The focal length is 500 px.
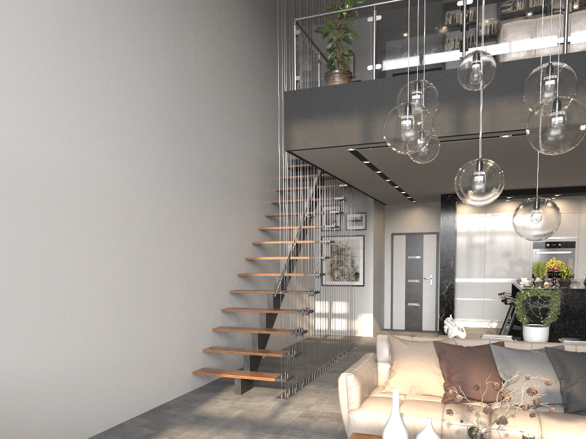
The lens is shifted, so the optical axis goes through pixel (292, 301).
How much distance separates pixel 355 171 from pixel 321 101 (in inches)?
61.3

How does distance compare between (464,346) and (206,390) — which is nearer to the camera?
(464,346)

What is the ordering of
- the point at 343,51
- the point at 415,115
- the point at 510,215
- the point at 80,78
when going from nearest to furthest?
the point at 415,115 < the point at 80,78 < the point at 343,51 < the point at 510,215

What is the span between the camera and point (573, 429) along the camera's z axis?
3.35 metres

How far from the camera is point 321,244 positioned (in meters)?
9.93

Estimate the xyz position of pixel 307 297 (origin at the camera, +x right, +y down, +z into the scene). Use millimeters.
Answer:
(270, -66, 9629)

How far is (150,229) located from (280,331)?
75.6 inches

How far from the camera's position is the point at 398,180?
24.0ft

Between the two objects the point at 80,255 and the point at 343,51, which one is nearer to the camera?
the point at 80,255

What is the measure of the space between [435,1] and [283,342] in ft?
21.2

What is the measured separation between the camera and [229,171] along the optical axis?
657 cm

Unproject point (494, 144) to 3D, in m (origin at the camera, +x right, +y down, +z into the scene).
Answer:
(2.03, -1.57, 5.03)

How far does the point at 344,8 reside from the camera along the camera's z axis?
17.1 feet

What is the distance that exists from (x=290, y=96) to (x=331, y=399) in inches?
127

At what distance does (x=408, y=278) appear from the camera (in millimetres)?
10565

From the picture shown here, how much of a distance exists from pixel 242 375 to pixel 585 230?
6507 millimetres

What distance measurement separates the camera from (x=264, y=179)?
762 cm

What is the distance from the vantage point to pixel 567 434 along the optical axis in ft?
10.9

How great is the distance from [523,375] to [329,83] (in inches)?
139

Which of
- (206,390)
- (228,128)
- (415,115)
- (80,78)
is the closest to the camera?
(415,115)

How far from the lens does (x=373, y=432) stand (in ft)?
12.4

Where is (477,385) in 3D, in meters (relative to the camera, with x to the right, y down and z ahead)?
(0.98, 0.45, 2.65)

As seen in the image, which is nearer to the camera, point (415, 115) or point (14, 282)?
point (415, 115)
